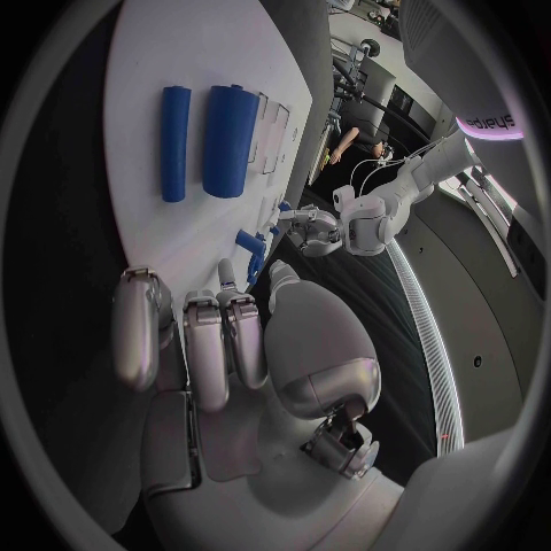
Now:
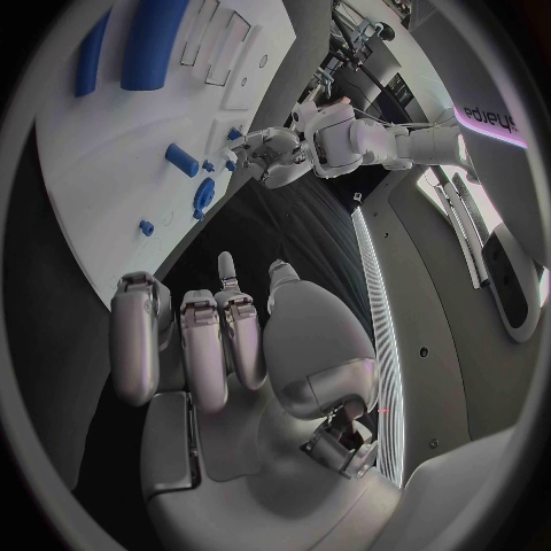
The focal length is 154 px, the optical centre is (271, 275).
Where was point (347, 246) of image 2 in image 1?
[384, 273]
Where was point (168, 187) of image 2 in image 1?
[235, 265]
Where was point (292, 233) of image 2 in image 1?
[330, 275]
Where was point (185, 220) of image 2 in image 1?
[242, 286]
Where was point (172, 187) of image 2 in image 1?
[238, 264]
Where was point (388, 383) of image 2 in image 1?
[445, 408]
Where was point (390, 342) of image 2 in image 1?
[443, 361]
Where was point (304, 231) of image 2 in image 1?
[341, 270]
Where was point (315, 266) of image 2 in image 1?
[356, 303]
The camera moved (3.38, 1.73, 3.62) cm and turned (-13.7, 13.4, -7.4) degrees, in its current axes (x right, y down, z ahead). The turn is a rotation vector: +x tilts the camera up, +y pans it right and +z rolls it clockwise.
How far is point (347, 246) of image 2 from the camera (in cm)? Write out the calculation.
Same point in image 1: (384, 273)
Lens distortion: too large to triangulate
Depth ≈ 176.6 cm
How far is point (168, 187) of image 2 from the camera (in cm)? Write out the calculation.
Same point in image 1: (235, 265)
Lens distortion: too large to triangulate
Depth ≈ 15.5 cm
